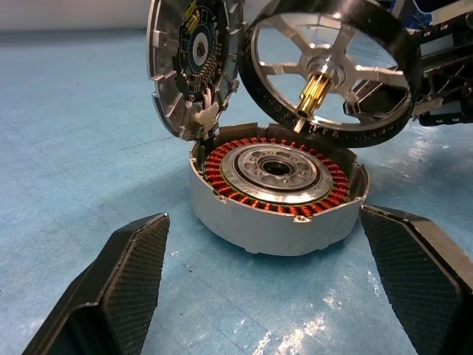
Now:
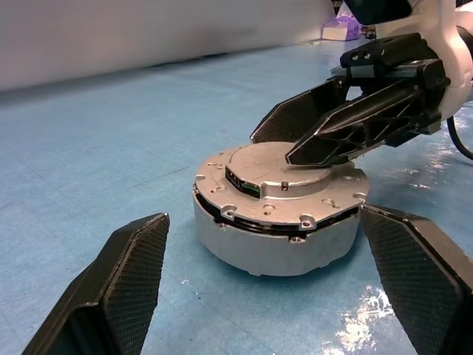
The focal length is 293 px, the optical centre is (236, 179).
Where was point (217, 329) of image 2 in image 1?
[209, 305]
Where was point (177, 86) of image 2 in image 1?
hidden
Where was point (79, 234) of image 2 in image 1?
[57, 195]
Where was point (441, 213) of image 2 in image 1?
[433, 205]
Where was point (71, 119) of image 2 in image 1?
[50, 72]
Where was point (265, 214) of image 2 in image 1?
moved
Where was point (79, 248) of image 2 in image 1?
[57, 210]
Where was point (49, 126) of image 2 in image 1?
[24, 76]
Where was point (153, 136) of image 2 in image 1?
[142, 100]
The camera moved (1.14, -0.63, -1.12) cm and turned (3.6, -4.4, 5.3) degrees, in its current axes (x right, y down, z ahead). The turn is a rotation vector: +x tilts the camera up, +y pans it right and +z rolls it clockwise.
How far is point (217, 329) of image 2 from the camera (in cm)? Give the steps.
Same point in image 1: (209, 305)
Lens distortion: small
With the camera's turn undone = (209, 305) rotated by (-3.6, 4.4, -5.3) degrees = (244, 328)
Disparity in x = 244 - 217 = 27 px
Pixels from centre = 244 - 236 = 8 px
Depth = (focal length * move right - pixels from centre * move ahead) / disparity = (293 * 1.14 - 8 * (-1.12)) / 27 = (334.02 - (-8.96)) / 27 = 342.98 / 27 = 12.7 cm
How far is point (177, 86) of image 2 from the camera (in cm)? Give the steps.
Same point in image 1: hidden, so can't triangulate
Depth by eye ~ 49.0 cm
